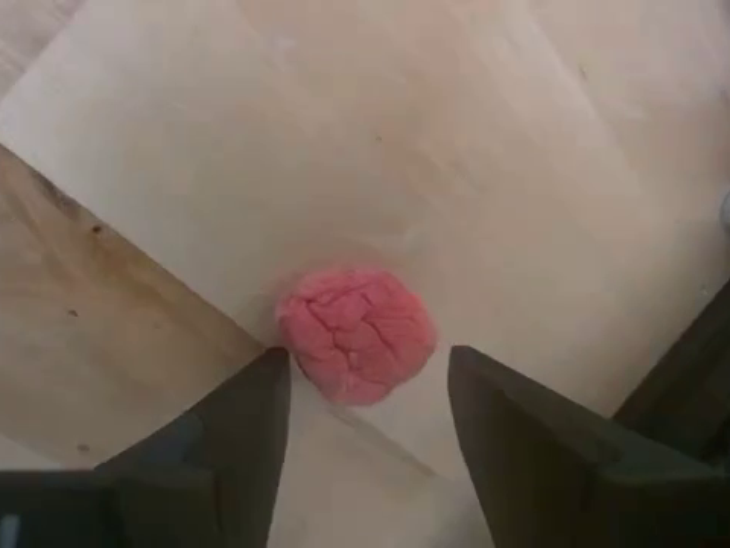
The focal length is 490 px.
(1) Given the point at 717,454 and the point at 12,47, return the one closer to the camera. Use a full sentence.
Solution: Looking at the point at 717,454 and the point at 12,47, the camera sits closer to the point at 12,47.
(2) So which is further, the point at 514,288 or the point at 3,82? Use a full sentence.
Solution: Of the point at 514,288 and the point at 3,82, the more distant from the viewpoint is the point at 514,288.
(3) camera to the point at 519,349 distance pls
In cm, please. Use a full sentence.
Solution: Along the camera's viewing axis, the point at 519,349 is 14.9 cm out.
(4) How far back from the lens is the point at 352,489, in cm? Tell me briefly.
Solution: The point at 352,489 is at a depth of 13.9 cm.
